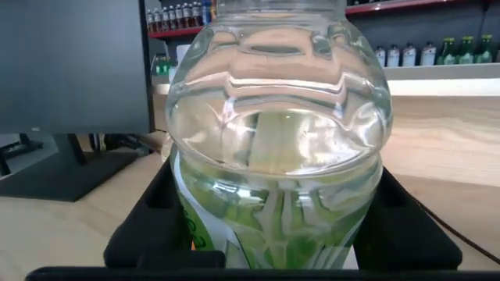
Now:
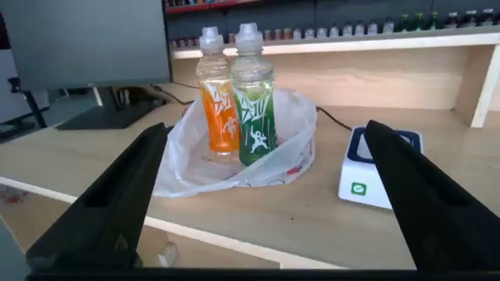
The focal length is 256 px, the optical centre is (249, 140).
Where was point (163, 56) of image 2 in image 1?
[141, 91]
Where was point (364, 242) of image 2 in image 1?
out of view
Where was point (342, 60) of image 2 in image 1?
[433, 103]
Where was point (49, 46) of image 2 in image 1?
out of view
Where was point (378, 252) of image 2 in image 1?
out of view
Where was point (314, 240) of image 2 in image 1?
out of view
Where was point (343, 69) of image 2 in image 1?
[433, 118]
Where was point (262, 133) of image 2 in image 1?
out of view
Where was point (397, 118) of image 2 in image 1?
out of view
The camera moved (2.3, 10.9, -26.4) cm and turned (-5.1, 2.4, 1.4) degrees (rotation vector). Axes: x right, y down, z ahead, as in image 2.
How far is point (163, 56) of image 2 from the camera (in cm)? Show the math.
Match in image 1: (141, 91)
Lens distortion: small
With the camera's turn undone = (141, 91) rotated by (5.1, -2.4, -1.4) degrees = (124, 69)
Parallax in x = 124 - 163 = -39 px
Pixels from centre = 124 - 249 = -125 px
Depth = (focal length · move right - pixels from centre · move ahead) / parallax = (256 · 2.3 - (-125) · (-26.4)) / (-39) = (588.8 - 3300) / (-39) = -2711.2 / (-39) = 69.5 cm
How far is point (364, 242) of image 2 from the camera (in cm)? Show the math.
Match in image 1: out of view, so can't triangulate
Estimated depth ≈ 30.4 cm
